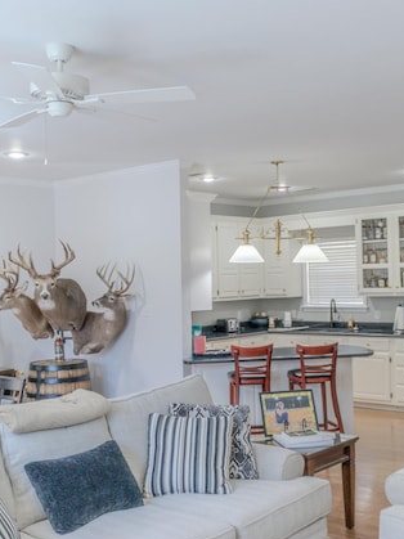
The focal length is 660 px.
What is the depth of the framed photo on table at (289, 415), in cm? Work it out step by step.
Edge pixels: (261, 413), (317, 414)
Physical span ≈ 32.2 cm
Span in the image = sqrt((317 - 261)^2 + (414 - 413)^2) = 56 px
Depth = focal length * physical span / span in the image = 660 * 32.2 / 56 = 379.5 cm
